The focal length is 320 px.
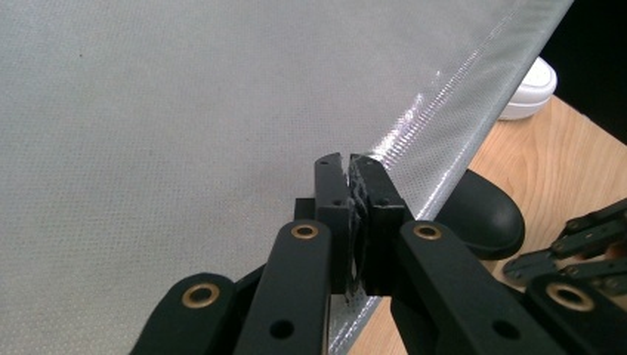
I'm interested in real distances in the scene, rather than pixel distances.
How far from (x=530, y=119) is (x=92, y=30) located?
1.641 feet

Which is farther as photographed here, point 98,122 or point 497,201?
point 497,201

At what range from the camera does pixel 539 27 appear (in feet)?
0.57

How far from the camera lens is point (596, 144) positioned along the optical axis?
1.469 ft

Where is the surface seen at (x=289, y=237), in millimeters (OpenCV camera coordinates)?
(-5, 13, 71)

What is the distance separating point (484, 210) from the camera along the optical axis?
30.3 centimetres

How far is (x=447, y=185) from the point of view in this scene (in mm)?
110

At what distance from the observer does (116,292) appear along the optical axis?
0.10 metres

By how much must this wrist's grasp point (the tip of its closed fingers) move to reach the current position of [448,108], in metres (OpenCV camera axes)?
(0.049, -0.032, 0.028)

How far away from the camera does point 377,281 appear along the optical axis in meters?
0.08

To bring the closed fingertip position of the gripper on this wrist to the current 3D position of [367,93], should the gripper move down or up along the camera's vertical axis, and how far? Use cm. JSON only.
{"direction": "up", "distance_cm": 4.0}

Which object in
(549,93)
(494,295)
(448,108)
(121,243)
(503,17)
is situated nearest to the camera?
(494,295)

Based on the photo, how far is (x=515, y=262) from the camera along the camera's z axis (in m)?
0.27

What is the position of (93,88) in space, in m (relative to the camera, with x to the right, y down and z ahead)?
(-0.088, -0.036, 0.128)

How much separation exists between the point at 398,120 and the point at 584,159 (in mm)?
440

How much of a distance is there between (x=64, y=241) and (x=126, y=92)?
0.06 metres

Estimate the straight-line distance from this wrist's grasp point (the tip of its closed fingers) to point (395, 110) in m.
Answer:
0.05

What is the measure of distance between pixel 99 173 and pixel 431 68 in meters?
0.15

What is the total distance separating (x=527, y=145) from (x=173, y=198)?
0.45 meters

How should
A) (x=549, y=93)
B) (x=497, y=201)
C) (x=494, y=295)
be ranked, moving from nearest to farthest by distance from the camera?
1. (x=494, y=295)
2. (x=497, y=201)
3. (x=549, y=93)

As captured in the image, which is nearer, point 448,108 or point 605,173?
point 448,108

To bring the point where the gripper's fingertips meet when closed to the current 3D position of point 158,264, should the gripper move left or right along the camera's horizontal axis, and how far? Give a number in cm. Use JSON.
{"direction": "left", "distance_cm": 6.2}

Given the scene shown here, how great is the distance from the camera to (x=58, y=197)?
10.9cm

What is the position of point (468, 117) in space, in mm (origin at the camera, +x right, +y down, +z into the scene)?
(65, -25, 135)

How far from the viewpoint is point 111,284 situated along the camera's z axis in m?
0.10

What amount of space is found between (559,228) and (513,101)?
16.1 centimetres

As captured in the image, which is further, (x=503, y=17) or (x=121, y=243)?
(x=503, y=17)
